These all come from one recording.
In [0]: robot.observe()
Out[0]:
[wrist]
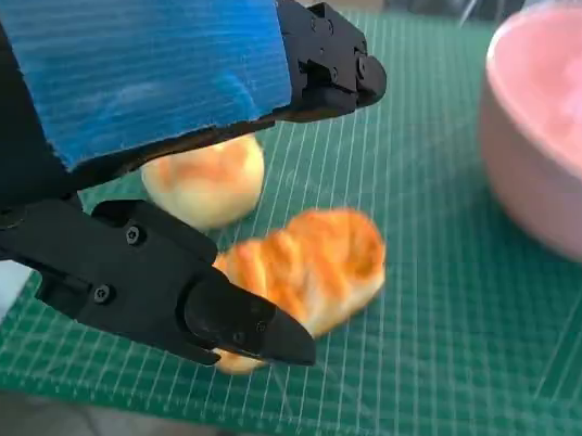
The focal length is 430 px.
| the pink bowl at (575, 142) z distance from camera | 12 inches |
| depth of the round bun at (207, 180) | 10 inches |
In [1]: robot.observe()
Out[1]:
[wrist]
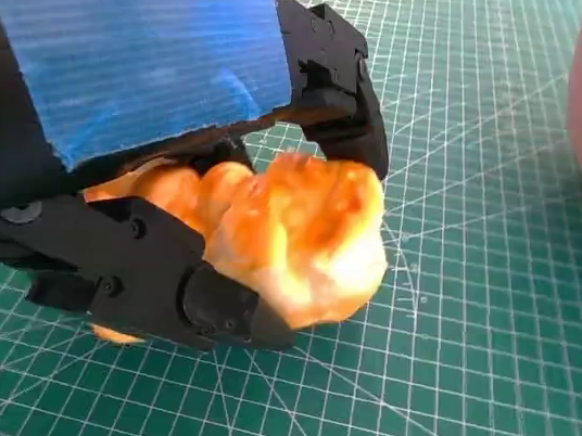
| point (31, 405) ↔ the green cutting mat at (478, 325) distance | 6 inches |
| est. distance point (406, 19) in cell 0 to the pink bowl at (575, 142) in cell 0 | 9 inches |
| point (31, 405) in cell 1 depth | 6 inches |
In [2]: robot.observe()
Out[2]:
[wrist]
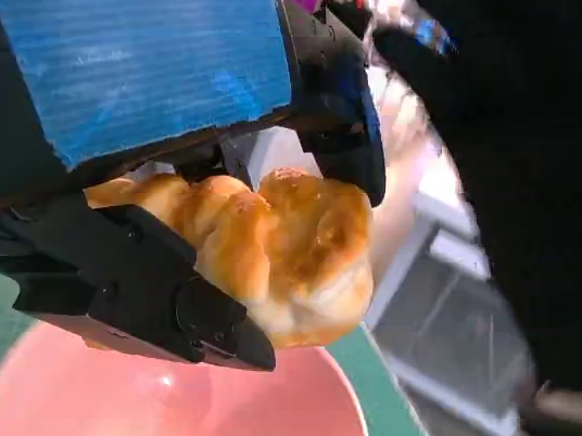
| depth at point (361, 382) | 17 inches |
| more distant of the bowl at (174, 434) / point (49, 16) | the bowl at (174, 434) |
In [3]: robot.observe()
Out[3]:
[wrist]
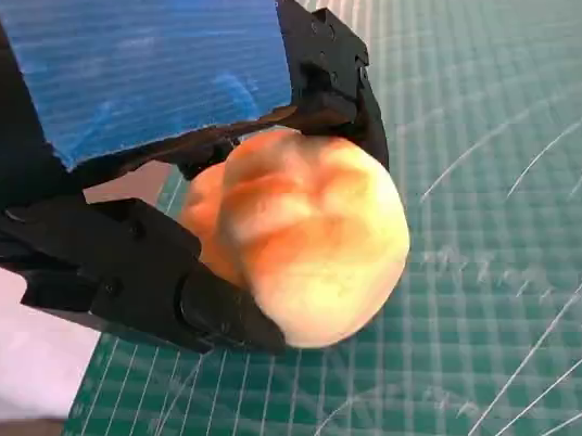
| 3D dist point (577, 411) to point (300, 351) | 4 inches |
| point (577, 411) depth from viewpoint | 5 inches |
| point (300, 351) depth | 6 inches |
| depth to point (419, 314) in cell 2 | 50 inches |
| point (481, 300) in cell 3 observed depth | 6 inches |
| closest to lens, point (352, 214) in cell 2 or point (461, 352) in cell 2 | point (352, 214) in cell 2 |
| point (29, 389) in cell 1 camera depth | 6 inches |
